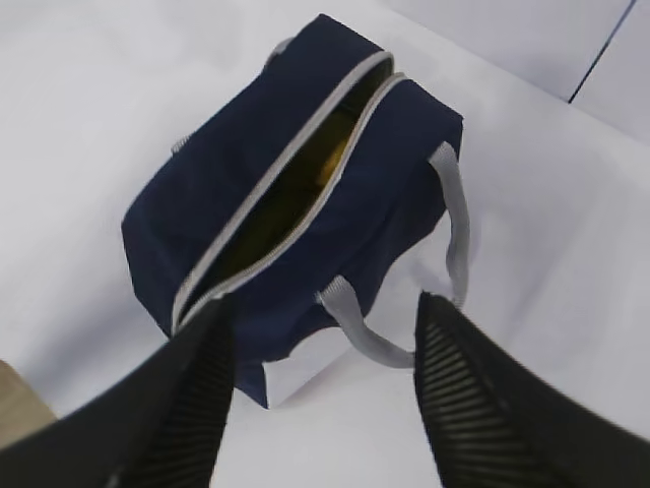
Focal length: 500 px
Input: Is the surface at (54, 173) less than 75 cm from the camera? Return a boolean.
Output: True
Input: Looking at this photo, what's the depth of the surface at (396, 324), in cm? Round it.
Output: 46 cm
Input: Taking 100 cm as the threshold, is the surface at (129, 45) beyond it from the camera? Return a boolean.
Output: False
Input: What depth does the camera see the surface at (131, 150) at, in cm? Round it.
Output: 56 cm
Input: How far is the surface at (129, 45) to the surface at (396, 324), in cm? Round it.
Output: 49 cm
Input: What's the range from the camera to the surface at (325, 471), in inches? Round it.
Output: 16 in
